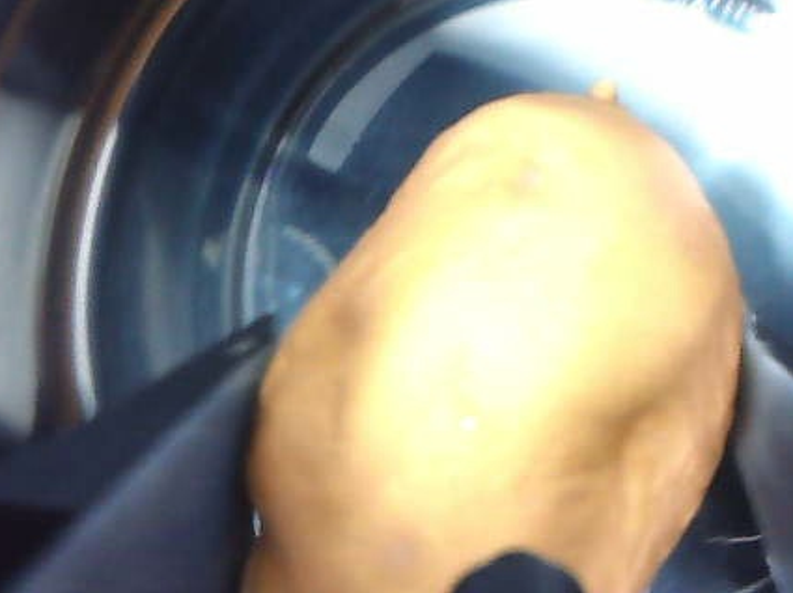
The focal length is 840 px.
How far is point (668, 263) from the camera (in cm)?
10.5
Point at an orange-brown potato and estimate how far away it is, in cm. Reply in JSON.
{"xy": [508, 377], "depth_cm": 9.4}
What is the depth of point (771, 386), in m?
0.121
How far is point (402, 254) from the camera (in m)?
0.106
